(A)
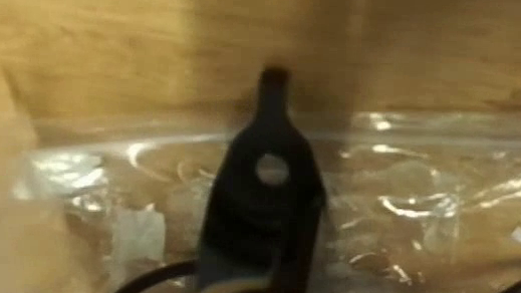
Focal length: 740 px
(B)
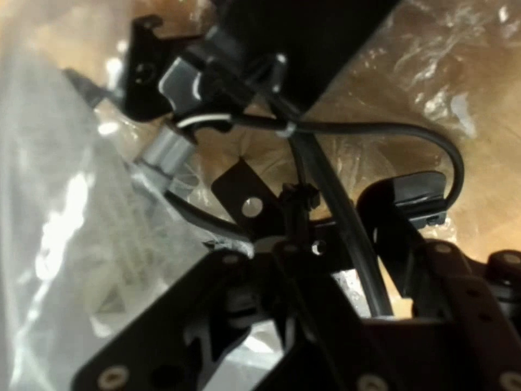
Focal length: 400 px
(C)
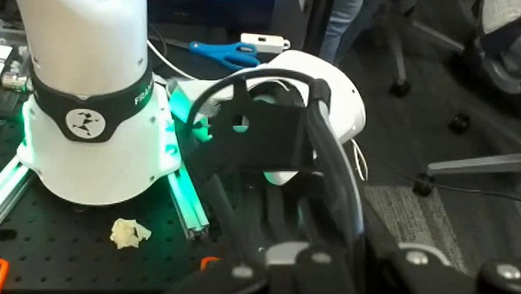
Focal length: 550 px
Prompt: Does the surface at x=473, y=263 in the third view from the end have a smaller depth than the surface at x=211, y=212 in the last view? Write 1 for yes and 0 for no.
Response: 1

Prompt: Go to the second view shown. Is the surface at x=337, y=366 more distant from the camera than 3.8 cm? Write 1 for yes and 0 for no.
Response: 1

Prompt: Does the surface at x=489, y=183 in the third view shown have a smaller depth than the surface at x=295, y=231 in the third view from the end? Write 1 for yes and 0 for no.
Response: 0

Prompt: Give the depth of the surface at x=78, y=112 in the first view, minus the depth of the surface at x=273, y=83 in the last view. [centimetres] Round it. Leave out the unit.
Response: -48

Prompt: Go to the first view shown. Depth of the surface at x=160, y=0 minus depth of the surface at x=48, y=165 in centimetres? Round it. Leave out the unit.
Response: -4

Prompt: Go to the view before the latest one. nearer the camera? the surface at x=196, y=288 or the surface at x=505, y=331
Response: surface at x=505, y=331

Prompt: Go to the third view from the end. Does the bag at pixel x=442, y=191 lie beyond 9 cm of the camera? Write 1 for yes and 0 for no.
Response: 1

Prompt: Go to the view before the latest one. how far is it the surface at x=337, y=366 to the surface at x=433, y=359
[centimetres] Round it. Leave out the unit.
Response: 3

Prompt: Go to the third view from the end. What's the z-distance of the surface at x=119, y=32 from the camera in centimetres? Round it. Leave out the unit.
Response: 16

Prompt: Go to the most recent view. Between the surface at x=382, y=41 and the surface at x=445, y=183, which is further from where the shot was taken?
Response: surface at x=382, y=41

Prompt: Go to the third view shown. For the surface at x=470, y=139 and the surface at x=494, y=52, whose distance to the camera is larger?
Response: surface at x=470, y=139

